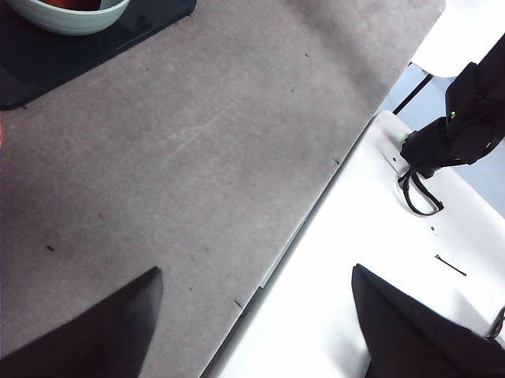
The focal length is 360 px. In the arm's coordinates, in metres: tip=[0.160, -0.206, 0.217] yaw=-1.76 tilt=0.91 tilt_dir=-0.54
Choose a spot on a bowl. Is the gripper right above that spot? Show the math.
Bowl: pixel (53, 19)
Going straight down, the gripper lands at: (159, 334)
Offset right in the picture ≈ -0.124 m
Offset up in the picture ≈ 0.228 m
Picture right, in the arm's axes = (cos(yaw), sin(yaw)) = (cos(-1.76), sin(-1.76)) = (-0.188, -0.982)
Picture up, in the arm's axes = (-sin(yaw), cos(yaw)) = (0.982, -0.188)
Move = offset right × picture right + offset up × picture up = -0.124 × (-0.188, -0.982) + 0.228 × (0.982, -0.188) = (0.247, 0.079) m
Goal = tip + move = (0.160, -0.206) + (0.247, 0.079) = (0.407, -0.127) m
Distance to move = √(0.247² + 0.079²) = 0.259 m
Lined up (within 0.02 m)? 0.259 ≥ 0.02, so no
